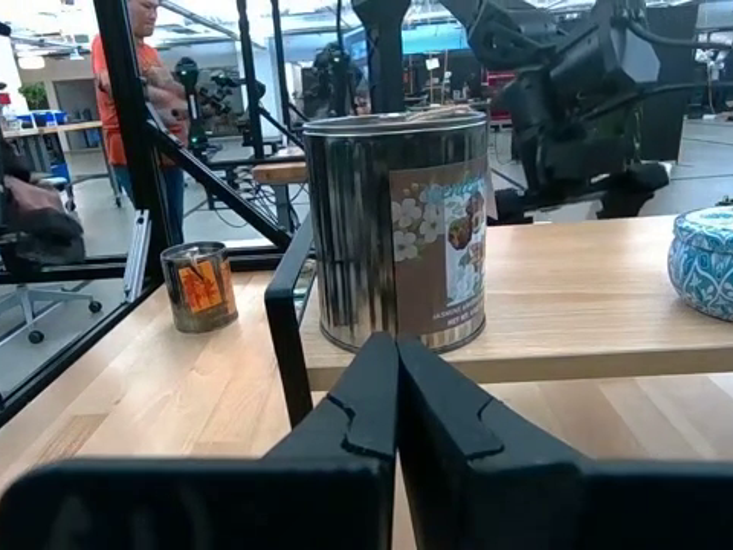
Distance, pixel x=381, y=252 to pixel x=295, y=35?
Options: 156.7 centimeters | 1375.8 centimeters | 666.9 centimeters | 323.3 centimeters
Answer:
323.3 centimeters
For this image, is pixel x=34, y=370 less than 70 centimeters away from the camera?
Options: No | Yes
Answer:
Yes
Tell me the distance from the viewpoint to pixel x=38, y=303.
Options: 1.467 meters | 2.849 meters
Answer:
2.849 meters
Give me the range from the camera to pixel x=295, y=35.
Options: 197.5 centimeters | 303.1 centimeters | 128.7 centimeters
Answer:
303.1 centimeters
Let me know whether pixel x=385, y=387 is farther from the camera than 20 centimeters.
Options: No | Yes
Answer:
No
